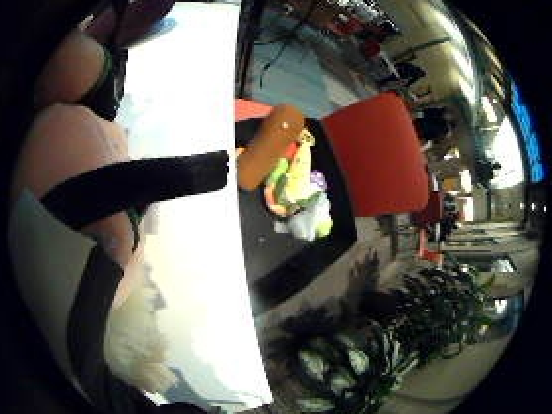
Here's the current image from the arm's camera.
Looking through the camera, pixel (381, 237) is about 186.3 centimeters away.
Judging by eye, pixel (342, 290) is 134.0 centimeters from the camera.
The depth at pixel (166, 217) is 8.1 centimeters.
